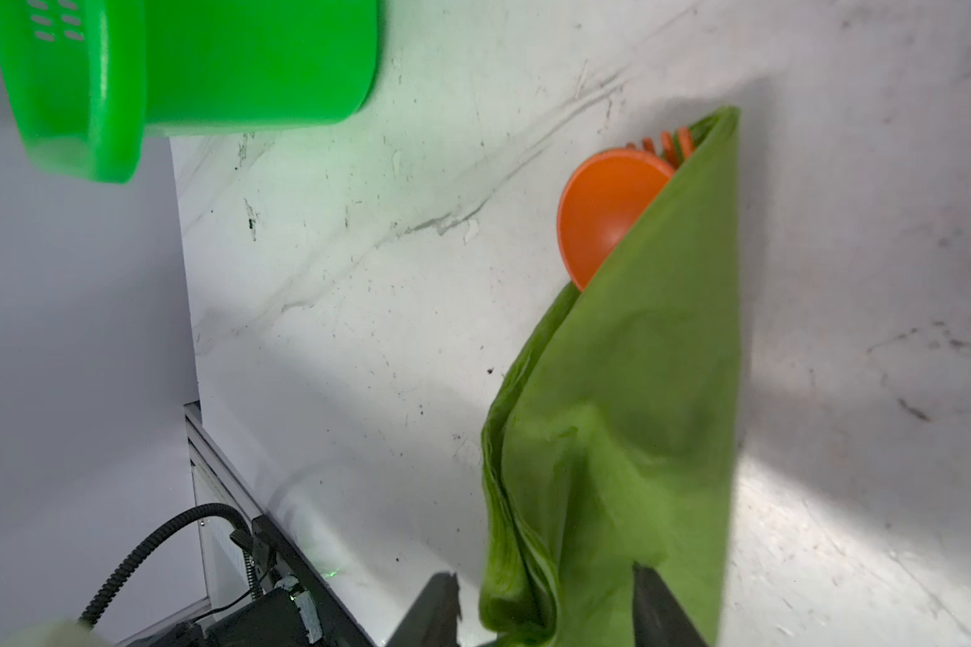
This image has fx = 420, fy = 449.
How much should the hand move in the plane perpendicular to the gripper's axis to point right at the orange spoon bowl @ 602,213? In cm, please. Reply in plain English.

1.9 centimeters right and 6.6 centimeters up in the end effector's frame.

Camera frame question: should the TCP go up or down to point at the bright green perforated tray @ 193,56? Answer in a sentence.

Camera frame says up.

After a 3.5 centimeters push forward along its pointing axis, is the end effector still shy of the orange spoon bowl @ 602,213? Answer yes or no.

yes

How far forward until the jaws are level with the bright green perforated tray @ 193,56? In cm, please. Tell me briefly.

The bright green perforated tray @ 193,56: 10.0 centimeters.

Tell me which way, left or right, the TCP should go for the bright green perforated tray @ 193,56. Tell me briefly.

Left for the bright green perforated tray @ 193,56.

